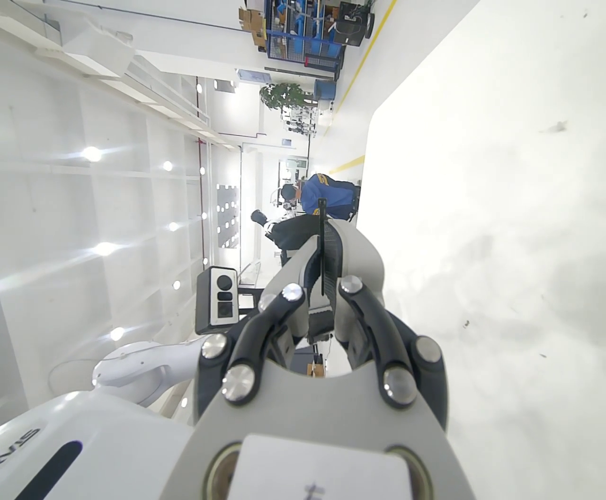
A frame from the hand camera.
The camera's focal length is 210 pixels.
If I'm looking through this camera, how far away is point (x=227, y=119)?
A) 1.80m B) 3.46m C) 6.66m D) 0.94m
C)
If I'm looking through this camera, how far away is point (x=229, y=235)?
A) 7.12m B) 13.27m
A)
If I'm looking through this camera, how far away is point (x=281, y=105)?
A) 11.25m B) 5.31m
B)
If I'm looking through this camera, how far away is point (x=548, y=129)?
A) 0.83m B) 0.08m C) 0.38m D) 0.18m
D)
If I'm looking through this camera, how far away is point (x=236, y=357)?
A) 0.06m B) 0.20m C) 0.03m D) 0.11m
A)
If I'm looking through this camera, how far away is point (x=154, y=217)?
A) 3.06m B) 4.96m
B)
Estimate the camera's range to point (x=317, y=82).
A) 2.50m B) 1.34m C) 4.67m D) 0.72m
C)
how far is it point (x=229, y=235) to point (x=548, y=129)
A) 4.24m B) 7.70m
B)
